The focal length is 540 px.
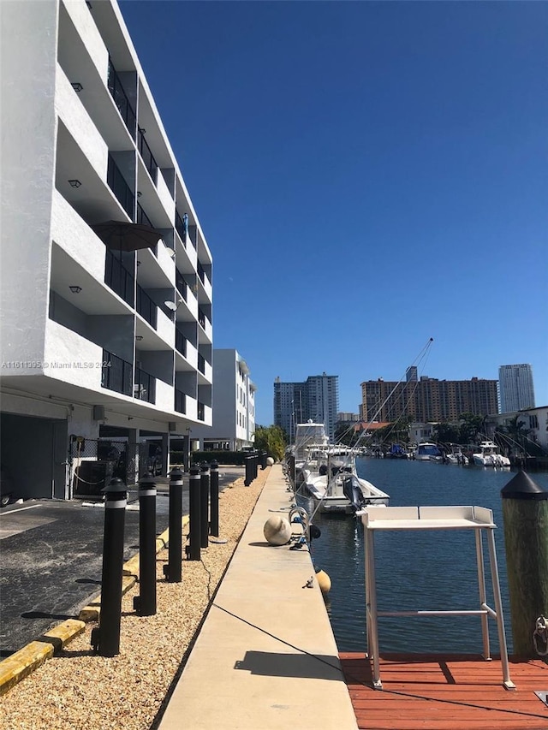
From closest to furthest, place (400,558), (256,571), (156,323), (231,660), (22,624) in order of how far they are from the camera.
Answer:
(231,660), (22,624), (256,571), (400,558), (156,323)

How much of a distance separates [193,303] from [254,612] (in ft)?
86.9

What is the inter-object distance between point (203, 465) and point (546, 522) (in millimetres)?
7531

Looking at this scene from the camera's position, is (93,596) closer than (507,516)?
No

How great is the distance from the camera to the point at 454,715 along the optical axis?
12.9 feet

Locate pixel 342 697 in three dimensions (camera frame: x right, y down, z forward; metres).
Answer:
(0.54, 2.59, 4.23)

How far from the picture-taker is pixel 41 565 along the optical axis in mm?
8594

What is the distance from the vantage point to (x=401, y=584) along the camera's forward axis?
42.5 feet

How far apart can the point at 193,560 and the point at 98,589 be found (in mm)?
2543

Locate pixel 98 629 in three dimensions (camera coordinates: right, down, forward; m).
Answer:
(-1.73, 2.60, 5.34)

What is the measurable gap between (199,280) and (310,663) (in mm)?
30443

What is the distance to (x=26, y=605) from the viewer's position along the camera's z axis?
6676 millimetres

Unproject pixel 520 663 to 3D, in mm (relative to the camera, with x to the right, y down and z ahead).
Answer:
(2229, 2705, 4922)

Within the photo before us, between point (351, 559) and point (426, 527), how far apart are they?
12.6 m

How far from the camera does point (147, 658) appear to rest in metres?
5.28

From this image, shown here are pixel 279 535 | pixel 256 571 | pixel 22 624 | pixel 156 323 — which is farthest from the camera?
pixel 156 323

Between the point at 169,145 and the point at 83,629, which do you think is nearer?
the point at 83,629

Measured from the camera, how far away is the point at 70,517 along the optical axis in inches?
522

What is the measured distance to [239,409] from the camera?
72688 millimetres

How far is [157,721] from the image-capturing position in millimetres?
4051

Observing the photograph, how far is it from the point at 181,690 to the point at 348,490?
70.2 feet

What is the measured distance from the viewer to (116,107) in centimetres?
1816

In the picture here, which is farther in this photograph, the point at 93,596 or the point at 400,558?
the point at 400,558
